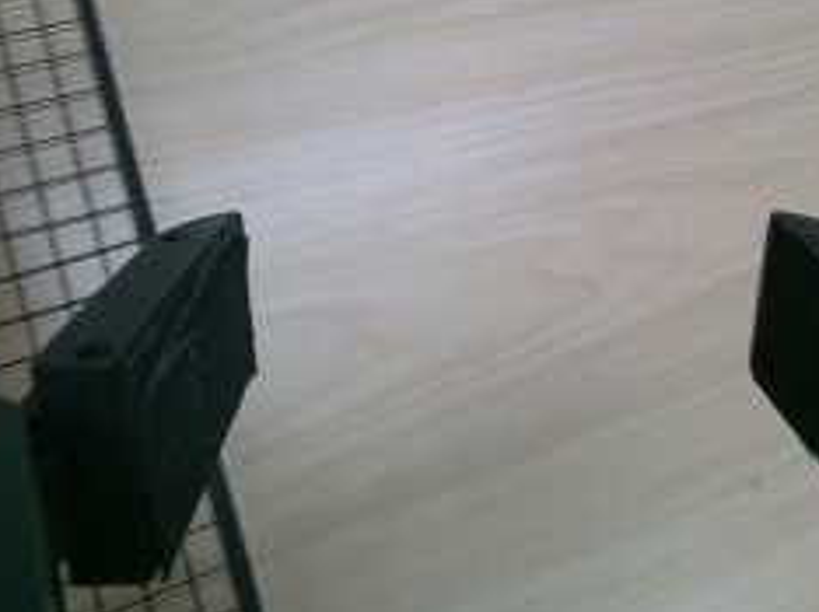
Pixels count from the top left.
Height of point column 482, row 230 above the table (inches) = 0.0
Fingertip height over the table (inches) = 5.8
